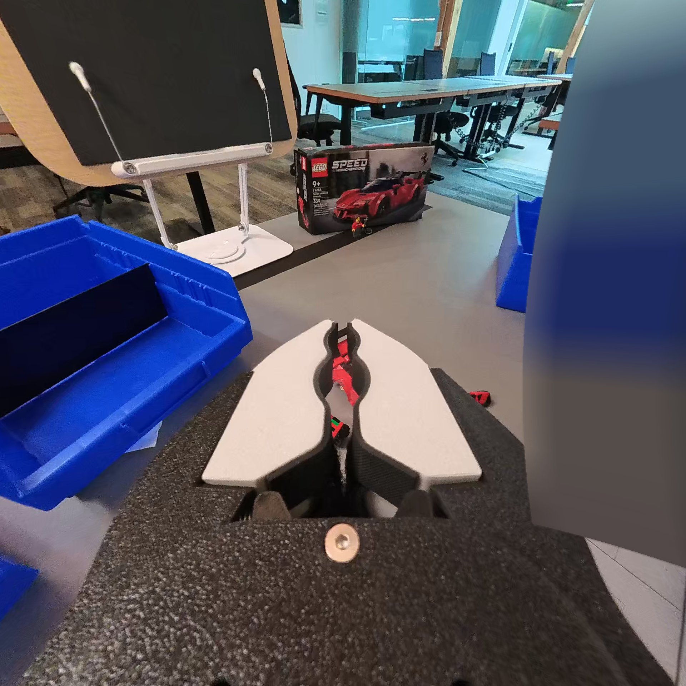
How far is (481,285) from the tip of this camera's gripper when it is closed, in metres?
0.416

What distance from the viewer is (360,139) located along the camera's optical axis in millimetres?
4338

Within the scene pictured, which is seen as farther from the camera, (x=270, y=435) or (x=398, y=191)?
(x=398, y=191)

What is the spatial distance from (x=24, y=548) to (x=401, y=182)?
699mm

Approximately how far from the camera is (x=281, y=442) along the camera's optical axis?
7.2 centimetres

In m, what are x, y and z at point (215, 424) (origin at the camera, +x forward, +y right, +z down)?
(0.077, -0.034, 0.022)

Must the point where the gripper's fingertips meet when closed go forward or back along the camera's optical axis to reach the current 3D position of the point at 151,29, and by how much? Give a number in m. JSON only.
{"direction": "forward", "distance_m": 0.176}

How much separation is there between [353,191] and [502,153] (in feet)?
15.397

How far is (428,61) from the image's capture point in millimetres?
3067

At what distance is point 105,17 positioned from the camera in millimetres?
297

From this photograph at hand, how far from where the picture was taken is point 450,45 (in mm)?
3510

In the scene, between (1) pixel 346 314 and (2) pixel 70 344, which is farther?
(1) pixel 346 314

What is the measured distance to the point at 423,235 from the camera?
0.607 m

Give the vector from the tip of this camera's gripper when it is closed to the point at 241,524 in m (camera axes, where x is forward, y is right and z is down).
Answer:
(-0.092, -0.018, 0.042)

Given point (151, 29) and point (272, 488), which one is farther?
point (151, 29)

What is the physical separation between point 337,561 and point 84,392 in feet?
1.203

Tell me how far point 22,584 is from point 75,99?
428mm

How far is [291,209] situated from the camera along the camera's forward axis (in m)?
2.395

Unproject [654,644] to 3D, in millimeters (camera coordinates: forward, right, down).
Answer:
(185, 200, 194)

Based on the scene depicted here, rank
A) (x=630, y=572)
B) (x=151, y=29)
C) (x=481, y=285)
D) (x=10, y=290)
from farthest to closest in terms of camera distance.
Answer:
(x=481, y=285) → (x=10, y=290) → (x=151, y=29) → (x=630, y=572)

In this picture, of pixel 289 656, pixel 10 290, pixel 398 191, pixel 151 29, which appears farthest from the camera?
pixel 398 191

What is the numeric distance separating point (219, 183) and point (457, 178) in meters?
2.502

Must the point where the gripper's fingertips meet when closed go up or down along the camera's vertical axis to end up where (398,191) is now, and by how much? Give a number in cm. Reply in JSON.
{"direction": "up", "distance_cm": 30.5}

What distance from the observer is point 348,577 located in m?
0.046

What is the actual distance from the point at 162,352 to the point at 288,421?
0.331 meters

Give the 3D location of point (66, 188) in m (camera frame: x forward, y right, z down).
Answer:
(2.532, -2.432, -1.363)

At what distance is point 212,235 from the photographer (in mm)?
560
